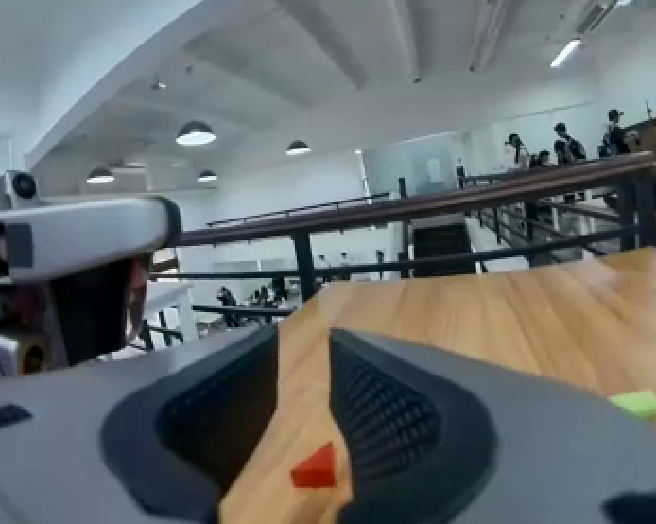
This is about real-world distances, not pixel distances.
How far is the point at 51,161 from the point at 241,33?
14.470 ft

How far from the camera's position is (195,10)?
0.964 m

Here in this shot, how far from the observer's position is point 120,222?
100mm

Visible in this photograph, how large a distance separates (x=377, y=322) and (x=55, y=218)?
24.28 inches

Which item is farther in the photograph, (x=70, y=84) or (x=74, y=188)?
(x=74, y=188)

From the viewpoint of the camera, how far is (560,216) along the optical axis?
3157 millimetres

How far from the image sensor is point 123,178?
193.45 inches

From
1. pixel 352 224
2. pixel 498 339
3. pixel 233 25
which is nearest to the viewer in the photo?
pixel 498 339

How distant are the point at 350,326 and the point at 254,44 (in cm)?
416.0

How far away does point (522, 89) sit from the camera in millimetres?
4506

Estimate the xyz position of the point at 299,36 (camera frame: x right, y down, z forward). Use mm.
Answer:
(-358, -3116, 3170)

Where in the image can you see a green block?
[636,403]

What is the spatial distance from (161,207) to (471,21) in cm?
519.6

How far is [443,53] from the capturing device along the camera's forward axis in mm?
4165

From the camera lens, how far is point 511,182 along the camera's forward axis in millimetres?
814

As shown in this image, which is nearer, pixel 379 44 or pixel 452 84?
pixel 379 44

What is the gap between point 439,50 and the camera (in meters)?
4.042

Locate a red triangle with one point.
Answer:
[312, 466]

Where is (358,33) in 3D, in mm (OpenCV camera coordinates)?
(516, -3310, 3323)
